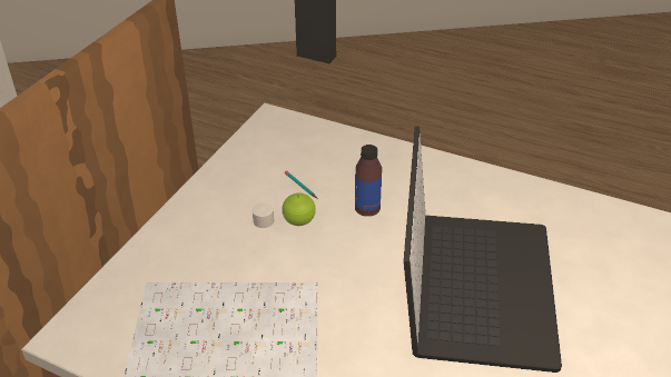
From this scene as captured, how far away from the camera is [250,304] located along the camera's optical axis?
1.330 m

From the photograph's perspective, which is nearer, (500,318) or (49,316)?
(500,318)

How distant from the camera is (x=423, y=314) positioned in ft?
4.260

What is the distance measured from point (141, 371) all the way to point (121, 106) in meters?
0.670

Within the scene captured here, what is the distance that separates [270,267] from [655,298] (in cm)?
64.1

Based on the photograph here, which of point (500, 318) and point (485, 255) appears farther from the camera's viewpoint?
point (485, 255)

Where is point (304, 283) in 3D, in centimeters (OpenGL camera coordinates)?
(-5.3, -16.2, -136.7)

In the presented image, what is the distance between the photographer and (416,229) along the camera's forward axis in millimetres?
1255

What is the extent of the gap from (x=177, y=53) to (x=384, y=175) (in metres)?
0.585

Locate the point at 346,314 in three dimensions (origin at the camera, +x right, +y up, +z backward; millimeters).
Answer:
(18, -206, -1314)

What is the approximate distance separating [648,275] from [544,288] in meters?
0.188

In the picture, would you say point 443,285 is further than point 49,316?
No

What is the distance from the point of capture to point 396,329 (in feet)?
4.228

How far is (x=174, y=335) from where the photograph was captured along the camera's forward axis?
4.190ft

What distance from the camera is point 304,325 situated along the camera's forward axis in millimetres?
1295

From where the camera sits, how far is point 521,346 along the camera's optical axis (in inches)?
49.17

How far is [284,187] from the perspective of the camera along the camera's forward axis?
61.66 inches
